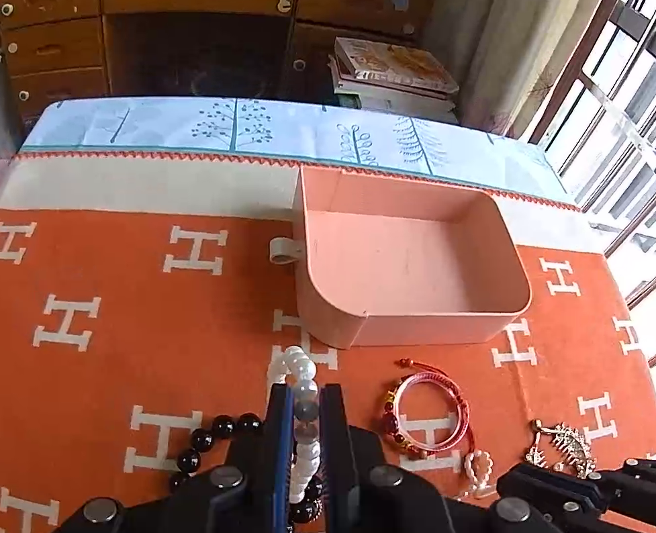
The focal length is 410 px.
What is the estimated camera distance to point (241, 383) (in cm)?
25.6

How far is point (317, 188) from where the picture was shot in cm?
33.3

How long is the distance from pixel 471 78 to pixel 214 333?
798 mm

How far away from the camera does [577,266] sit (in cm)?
39.2

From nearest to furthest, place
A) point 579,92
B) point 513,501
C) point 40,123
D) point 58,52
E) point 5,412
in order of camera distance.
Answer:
point 513,501
point 5,412
point 40,123
point 579,92
point 58,52

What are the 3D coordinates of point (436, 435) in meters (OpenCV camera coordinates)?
(0.076, 0.115, 0.259)

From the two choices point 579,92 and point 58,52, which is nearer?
point 579,92

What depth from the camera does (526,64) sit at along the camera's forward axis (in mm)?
580

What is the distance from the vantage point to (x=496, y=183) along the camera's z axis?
444 millimetres

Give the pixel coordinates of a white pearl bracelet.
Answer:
(301, 398)

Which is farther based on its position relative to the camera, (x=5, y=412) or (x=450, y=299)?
(x=450, y=299)

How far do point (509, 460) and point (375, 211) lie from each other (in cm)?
23.4

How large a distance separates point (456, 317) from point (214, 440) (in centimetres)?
17.4

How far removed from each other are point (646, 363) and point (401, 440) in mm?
307

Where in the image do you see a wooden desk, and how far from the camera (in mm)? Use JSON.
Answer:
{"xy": [211, 21], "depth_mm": 953}

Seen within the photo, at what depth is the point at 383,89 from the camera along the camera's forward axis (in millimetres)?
792

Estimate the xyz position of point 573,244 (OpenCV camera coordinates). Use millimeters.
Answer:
(280, -27, 412)

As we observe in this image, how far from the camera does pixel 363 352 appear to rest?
0.943 ft

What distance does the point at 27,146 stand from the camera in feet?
1.129
